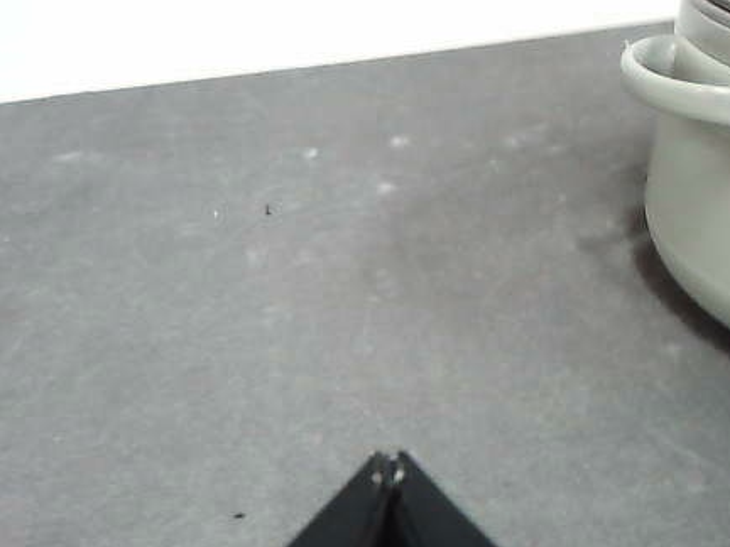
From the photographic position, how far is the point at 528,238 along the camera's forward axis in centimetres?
42.6

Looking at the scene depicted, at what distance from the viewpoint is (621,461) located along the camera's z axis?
282 mm

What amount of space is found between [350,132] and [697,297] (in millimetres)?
316

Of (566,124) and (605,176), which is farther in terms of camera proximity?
(566,124)

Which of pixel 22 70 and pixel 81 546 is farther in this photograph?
pixel 22 70

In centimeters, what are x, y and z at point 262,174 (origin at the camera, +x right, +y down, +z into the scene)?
(-6.9, -6.7, 53.0)

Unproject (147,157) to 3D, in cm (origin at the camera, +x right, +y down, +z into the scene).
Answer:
(-15.9, -8.4, 57.7)

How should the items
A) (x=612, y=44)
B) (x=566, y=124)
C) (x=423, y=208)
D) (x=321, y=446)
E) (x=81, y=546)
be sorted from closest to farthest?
(x=81, y=546)
(x=321, y=446)
(x=423, y=208)
(x=566, y=124)
(x=612, y=44)

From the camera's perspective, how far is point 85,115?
2.189 feet

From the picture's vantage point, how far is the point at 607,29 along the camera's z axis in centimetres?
72.2

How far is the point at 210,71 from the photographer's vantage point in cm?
73.1

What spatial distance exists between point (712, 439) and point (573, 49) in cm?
47.4

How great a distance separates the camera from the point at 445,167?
51.3cm

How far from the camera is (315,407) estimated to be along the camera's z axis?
1.068 ft

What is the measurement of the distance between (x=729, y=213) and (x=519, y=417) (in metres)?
0.113

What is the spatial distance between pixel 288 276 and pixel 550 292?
0.457 feet

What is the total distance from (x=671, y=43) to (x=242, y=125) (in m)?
0.368

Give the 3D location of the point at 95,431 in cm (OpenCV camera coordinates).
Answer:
(-11.4, 6.7, 32.7)

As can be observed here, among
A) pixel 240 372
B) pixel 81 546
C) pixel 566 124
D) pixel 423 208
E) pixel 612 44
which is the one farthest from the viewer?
pixel 612 44

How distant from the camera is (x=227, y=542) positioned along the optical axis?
0.884 feet

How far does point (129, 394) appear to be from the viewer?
34.6 centimetres

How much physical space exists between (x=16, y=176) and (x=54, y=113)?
0.424ft

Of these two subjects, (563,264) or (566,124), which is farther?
(566,124)
